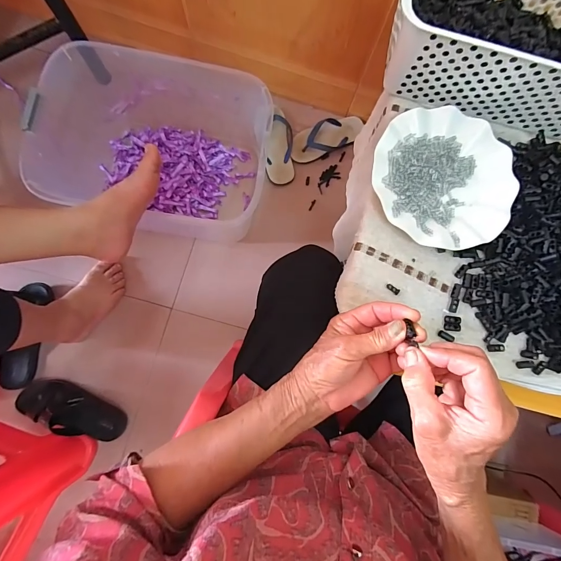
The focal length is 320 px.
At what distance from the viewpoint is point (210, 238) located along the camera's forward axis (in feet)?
2.895

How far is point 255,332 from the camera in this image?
50.7 centimetres

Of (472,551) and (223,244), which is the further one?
(223,244)

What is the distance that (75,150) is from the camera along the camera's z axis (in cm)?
91.2

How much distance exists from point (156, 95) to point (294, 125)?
0.401 metres

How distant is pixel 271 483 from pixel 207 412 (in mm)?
108

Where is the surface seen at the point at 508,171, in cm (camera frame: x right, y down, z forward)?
(29.6, -14.1, 40.5)

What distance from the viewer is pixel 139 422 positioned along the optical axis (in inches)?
32.33

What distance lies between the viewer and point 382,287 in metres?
0.396

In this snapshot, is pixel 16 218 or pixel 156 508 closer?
pixel 156 508

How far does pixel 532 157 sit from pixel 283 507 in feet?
1.646

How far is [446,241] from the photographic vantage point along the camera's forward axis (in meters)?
0.390

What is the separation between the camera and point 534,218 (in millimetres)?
392

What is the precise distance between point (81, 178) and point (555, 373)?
1.137 metres

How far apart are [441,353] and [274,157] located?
77.3cm

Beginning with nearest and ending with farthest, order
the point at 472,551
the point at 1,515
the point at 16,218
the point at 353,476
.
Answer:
the point at 472,551 < the point at 353,476 < the point at 16,218 < the point at 1,515

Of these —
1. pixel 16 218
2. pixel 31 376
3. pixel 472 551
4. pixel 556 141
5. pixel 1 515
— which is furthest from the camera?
pixel 31 376

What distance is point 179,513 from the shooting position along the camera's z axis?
0.292 meters

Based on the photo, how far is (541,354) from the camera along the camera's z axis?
0.386 metres

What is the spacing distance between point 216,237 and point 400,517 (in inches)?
28.21

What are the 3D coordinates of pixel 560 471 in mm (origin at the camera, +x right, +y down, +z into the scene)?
(739, 504, 819)

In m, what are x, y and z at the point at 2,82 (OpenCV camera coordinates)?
(-0.743, -0.531, 0.900)
